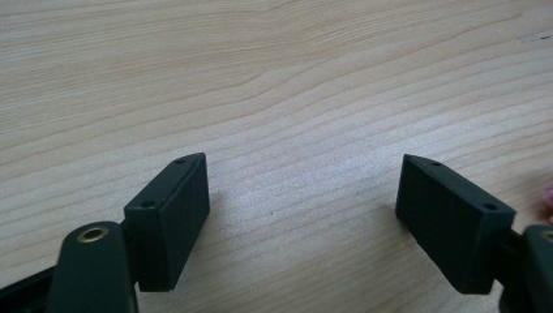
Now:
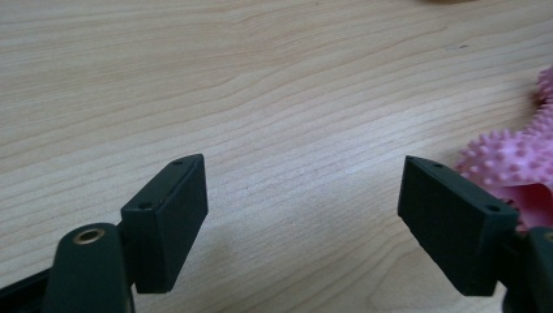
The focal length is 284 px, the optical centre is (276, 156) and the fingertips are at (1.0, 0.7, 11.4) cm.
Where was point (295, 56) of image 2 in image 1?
[333, 50]
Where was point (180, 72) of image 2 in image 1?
[198, 68]
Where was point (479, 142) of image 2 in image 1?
out of view
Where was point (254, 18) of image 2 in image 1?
[286, 6]
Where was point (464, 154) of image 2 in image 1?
out of view
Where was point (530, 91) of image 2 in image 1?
out of view
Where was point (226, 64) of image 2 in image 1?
[251, 59]
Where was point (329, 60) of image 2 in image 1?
[374, 55]
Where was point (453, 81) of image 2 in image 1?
[533, 82]
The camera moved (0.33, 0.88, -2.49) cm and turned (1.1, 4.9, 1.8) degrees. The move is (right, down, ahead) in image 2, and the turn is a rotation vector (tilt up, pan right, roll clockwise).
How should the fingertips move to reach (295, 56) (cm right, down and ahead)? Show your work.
Same point in image 1: (333, 50)
Lens distortion: small
With the camera's turn undone = (333, 50) rotated by (-1.1, -4.9, -1.8) degrees = (305, 56)
Parallax in x = 305 - 295 = 10 px
Pixels from centre = 305 - 276 = 29 px
Depth = (focal length × move right - pixels from centre × move ahead) / parallax = (284 × 0.33 - 29 × (-2.49)) / 10 = (93.72 - (-72.21)) / 10 = 165.93 / 10 = 16.6 cm
Right of the camera = (x - centre x) × depth / focal length = (295 - 276) × 16.6 / 284 = 1.1 cm
Down from the camera = (y - centre y) × depth / focal length = (56 - 156) × 16.6 / 284 = -5.8 cm
Offset = (right, down, depth) - fingertips = (1.1, -5.8, 16.6) - (1.0, 0.7, 11.4) = (0.1, -6.5, 5.2) cm
Would closing now pinch that exact spot? no
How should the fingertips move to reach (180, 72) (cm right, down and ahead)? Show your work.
Same point in image 1: (198, 68)
Lens distortion: small
With the camera's turn undone = (198, 68) rotated by (-1.1, -4.9, -1.8) degrees = (169, 74)
Parallax in x = 169 - 180 = -11 px
Pixels from centre = 169 - 276 = -107 px
Depth = (focal length × move right - pixels from centre × move ahead) / parallax = (284 × 0.33 - (-107) × (-2.49)) / (-11) = (93.72 - 266.43) / (-11) = -172.71 / (-11) = 15.7 cm
Right of the camera = (x - centre x) × depth / focal length = (180 - 276) × 15.7 / 284 = -5.3 cm
Down from the camera = (y - centre y) × depth / focal length = (72 - 156) × 15.7 / 284 = -4.6 cm
Offset = (right, down, depth) - fingertips = (-5.3, -4.6, 15.7) - (1.0, 0.7, 11.4) = (-6.3, -5.3, 4.3) cm
Would closing now pinch that exact spot? no
